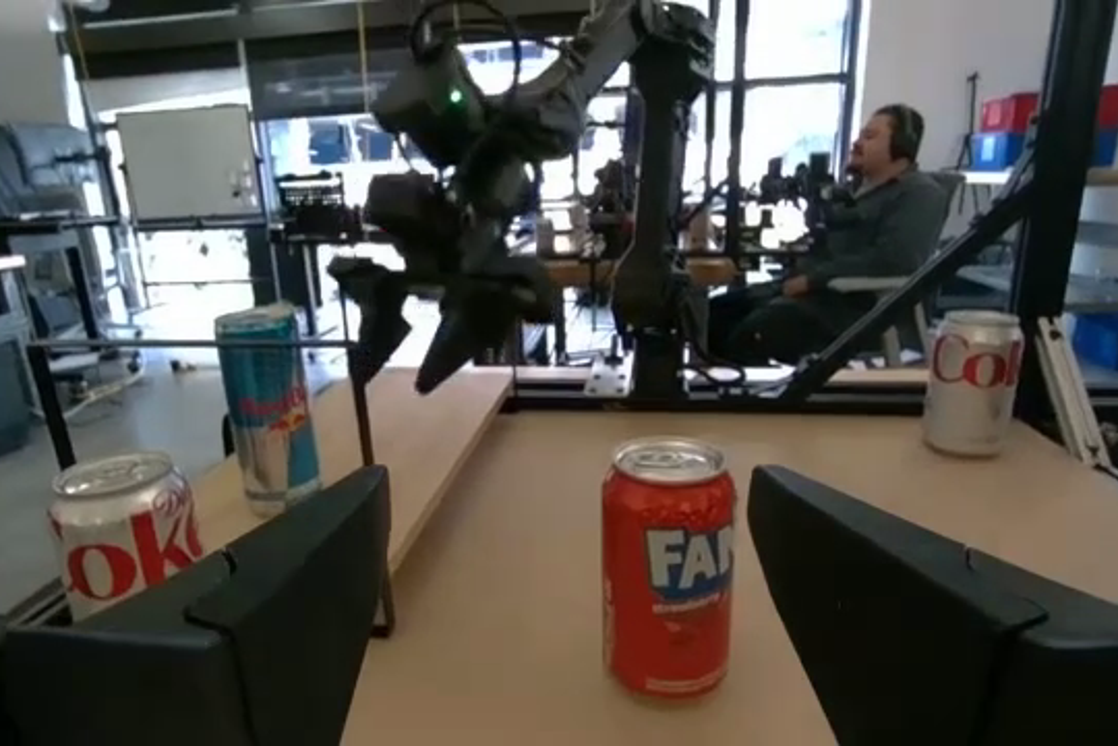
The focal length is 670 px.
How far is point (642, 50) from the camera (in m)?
0.646
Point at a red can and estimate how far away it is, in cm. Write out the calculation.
Position in the image: (671, 494)
Opposite edges: (669, 438), (669, 695)
Size in pixels = 695 - 438 = 257 px
Physical size ~ 12.7 cm
Distance = focal length * physical size / size in pixels = 670 * 12.7 / 257 = 33.1 cm
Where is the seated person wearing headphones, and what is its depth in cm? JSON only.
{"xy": [777, 320], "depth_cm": 209.2}
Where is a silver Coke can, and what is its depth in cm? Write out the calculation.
Position in the image: (980, 338)
Opposite edges: (966, 453), (981, 311)
Size in pixels = sqrt((981 - 966)**2 + (453 - 311)**2) = 143 px
Physical size ~ 12.4 cm
Distance = focal length * physical size / size in pixels = 670 * 12.4 / 143 = 58.1 cm
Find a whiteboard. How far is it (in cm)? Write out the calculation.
Position in the image: (187, 146)
Opposite edges: (124, 169), (254, 159)
Size in pixels = sqrt((254 - 124)**2 + (169 - 159)**2) = 130 px
Physical size ~ 85.4 cm
Distance = focal length * physical size / size in pixels = 670 * 85.4 / 130 = 440.1 cm
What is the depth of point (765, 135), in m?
3.861
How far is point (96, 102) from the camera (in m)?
4.444
